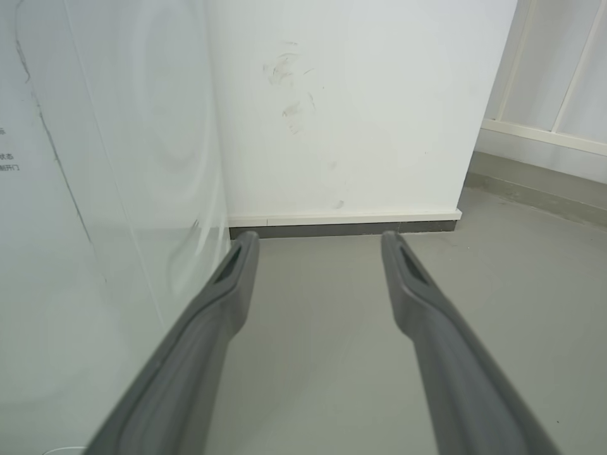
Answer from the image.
Query: The surface at 390,174 — depth, in cm? Return JSON.
Result: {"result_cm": 87.7}
Query: Determine whether the white wall at 355,114 or the surface at 570,146 is closer to the camera. Return JSON.
Result: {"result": "white wall at 355,114"}
Query: Along the optical axis, what's the offset from the surface at 50,97 to the surface at 526,225, in cm? Return JSON.
Result: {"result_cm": 87.3}
Query: What's the range from the camera to the surface at 408,73, in cm? Return JSON.
Result: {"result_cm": 73.8}
Query: Which is closest to the camera between the surface at 449,410 and the surface at 595,255? Return JSON.
Result: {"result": "surface at 449,410"}
Query: Based on this photo, what's the distance between the surface at 570,146 and the white wall at 355,114, in cm? Return JSON.
Result: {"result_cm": 107.2}
Query: Please compute the straight-line distance between the surface at 526,225 and the surface at 449,410. [cm] Return JSON.
Result: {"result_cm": 123.1}
